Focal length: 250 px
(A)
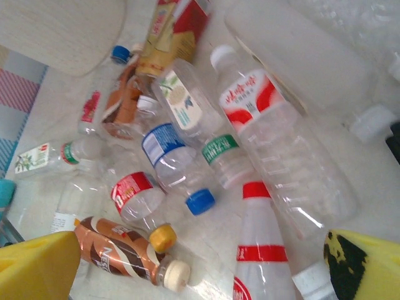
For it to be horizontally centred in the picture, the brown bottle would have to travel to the right.
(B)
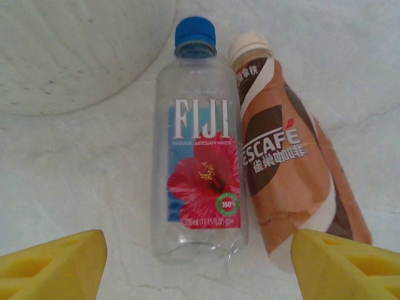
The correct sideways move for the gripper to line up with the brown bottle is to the right.
